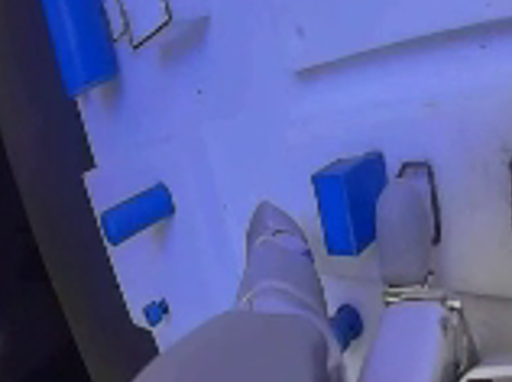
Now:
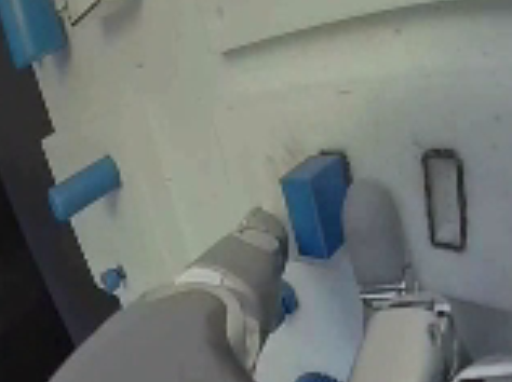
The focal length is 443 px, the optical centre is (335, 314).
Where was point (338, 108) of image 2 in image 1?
[426, 120]
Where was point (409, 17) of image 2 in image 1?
[496, 33]
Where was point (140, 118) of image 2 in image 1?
[199, 145]
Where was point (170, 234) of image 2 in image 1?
[224, 262]
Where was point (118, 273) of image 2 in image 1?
[161, 307]
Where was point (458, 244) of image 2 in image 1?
out of view
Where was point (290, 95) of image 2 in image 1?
[373, 110]
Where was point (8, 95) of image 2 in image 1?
[44, 133]
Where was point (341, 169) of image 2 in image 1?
[428, 179]
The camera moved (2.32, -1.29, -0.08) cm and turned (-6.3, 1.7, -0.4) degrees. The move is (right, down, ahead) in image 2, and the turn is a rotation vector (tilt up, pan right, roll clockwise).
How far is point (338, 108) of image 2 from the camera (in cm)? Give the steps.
In image 1: (426, 120)
Lens distortion: too large to triangulate
Estimated depth ~ 12.4 cm
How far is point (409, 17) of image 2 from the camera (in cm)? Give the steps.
In image 1: (496, 33)
Lens distortion: too large to triangulate
Estimated depth ~ 10.5 cm
